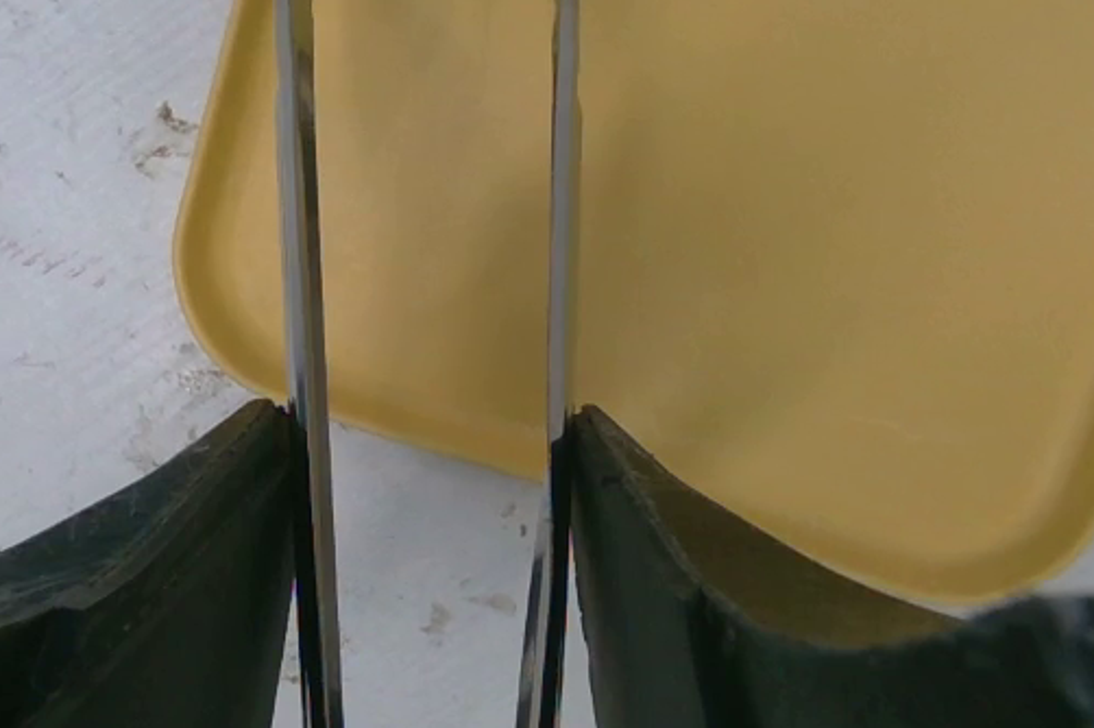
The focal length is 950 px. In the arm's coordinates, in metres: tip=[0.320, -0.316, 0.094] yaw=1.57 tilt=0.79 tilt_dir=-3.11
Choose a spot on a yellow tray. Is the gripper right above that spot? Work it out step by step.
Yellow tray: at (929, 125)
Spot straight below the gripper: (453, 353)
Offset right in the image ≈ 0.108 m
Offset up in the image ≈ 0.054 m
Image right, in the arm's axes = (cos(yaw), sin(yaw)) = (cos(1.57), sin(1.57)) = (0.001, 1.000)
Image up, in the arm's axes = (-sin(yaw), cos(yaw)) = (-1.000, 0.001)
Move = offset right × image right + offset up × image up = 0.108 × (0.001, 1.000) + 0.054 × (-1.000, 0.001) = (-0.054, 0.108) m
Goal = tip + move = (0.320, -0.316) + (-0.054, 0.108) = (0.266, -0.208) m
Distance to move = √((-0.054)² + 0.108²) = 0.121 m
Lined up (within 0.02 m)? 0.121 ≥ 0.02, so no
